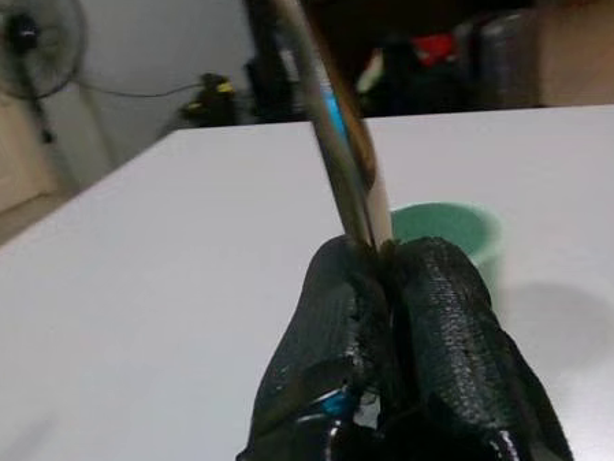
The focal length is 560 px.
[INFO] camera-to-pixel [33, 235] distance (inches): 26.2
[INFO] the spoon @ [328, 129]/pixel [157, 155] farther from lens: pixel [157, 155]
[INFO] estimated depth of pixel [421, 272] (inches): 3.1
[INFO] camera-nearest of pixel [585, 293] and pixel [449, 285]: pixel [449, 285]
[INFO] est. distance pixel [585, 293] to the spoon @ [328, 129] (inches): 12.6
